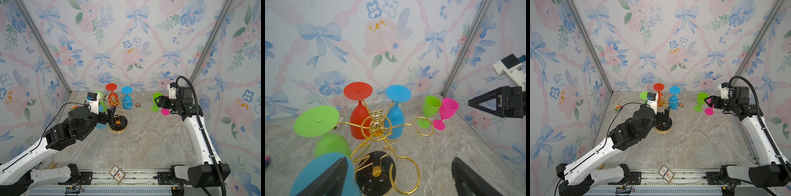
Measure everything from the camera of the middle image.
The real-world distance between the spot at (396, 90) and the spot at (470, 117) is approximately 68.3 centimetres.
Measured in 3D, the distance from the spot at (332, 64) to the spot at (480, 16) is 82.5 centimetres.
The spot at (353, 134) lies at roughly 37.4 centimetres from the camera.
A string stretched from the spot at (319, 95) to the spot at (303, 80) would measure 9.2 centimetres.
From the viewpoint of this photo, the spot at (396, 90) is 33.3 centimetres away.
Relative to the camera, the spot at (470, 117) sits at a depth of 74.6 centimetres.
